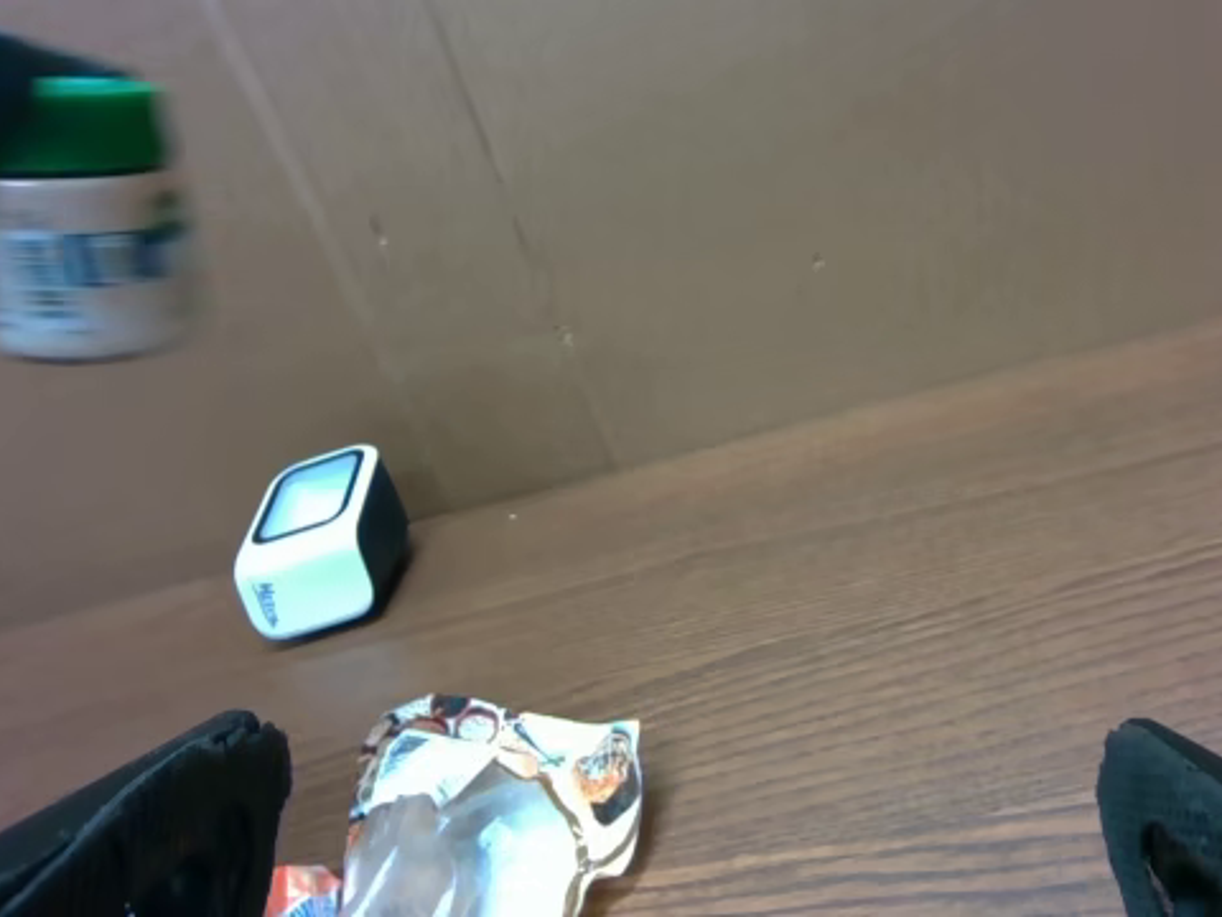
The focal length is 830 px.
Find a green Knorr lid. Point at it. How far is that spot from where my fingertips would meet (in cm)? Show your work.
Where the fingertips would meet: pixel (706, 758), depth: about 9.5 cm
Green Knorr lid: pixel (85, 136), depth: about 24.2 cm
Forward = object depth - fingertip depth = 24.2 - 9.5 = 14.7 cm
Right of the fingertips: about -18.4 cm
Down from the fingertips: about -12.9 cm
Total distance = sqrt(forward^2 + right^2 + down^2) = sqrt(14.7^2 + (-18.4)^2 + (-12.9)^2) = 26.9 cm
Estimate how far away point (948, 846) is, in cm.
28.5
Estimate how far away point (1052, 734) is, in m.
0.312
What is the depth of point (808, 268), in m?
0.589
